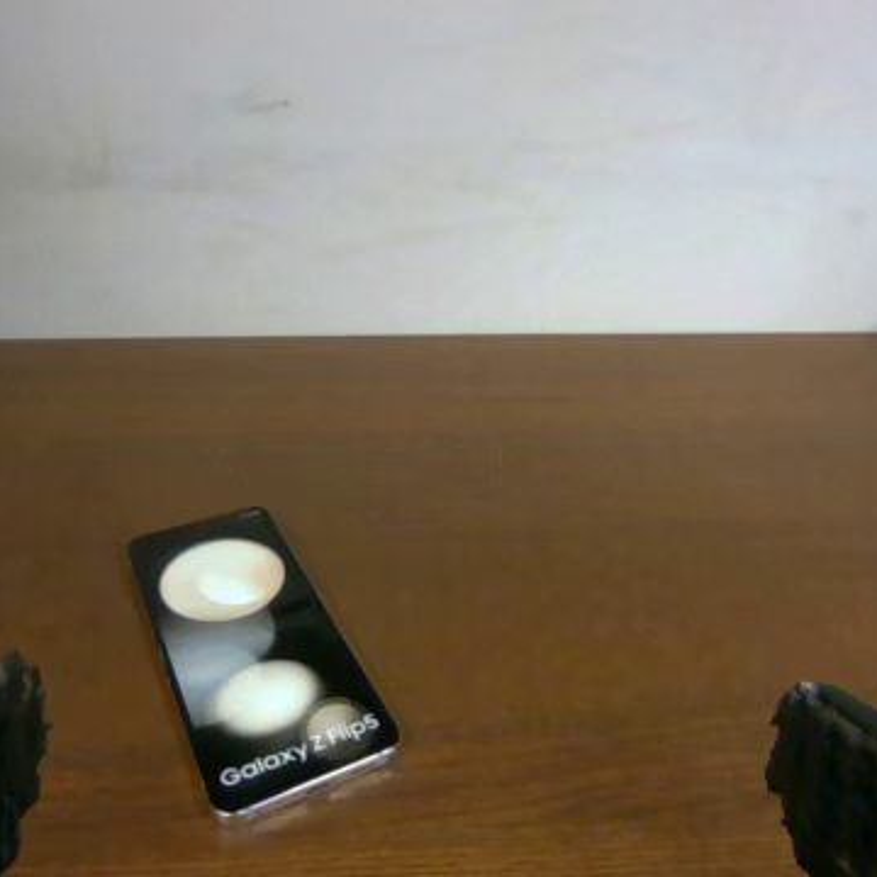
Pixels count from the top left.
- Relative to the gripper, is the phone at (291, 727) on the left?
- yes
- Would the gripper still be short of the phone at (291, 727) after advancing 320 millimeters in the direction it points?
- no
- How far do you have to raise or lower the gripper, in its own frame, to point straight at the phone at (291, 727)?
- 152 millimeters down
